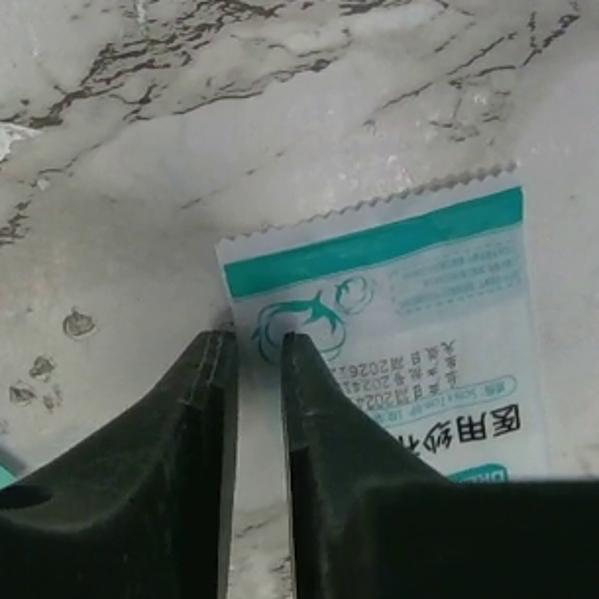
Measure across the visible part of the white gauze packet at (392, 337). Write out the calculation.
True size ~ 6.0 cm
Edges: (243, 352), (531, 324)
Apparent size = sqrt((531 - 243)**2 + (352 - 324)**2) = 289 px
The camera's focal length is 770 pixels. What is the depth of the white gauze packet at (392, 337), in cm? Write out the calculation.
Distance from the camera = focal length * true size / apparent size = 770 * 6.0 / 289 = 16.0 cm
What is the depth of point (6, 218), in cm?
13.8
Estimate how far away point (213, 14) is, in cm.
13.0
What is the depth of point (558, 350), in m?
0.164
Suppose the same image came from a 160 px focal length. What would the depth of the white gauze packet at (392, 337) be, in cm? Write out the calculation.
Distance from the camera = focal length * true size / apparent size = 160 * 6.0 / 289 = 3.3 cm
